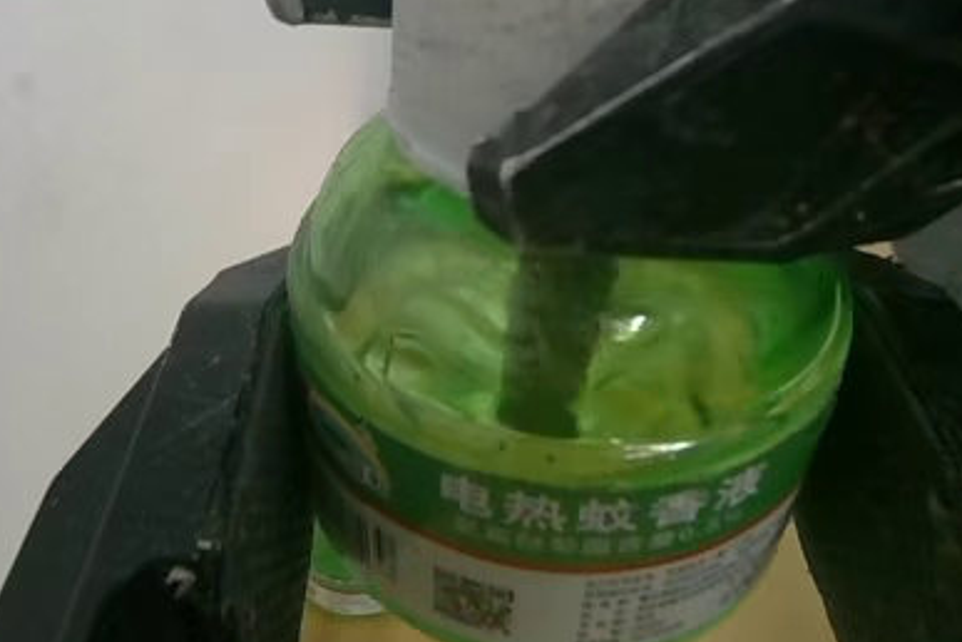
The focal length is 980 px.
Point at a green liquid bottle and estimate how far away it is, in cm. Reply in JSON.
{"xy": [595, 546], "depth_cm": 6.4}
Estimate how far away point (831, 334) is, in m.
0.069
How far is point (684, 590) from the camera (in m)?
0.069
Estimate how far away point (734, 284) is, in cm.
6.7
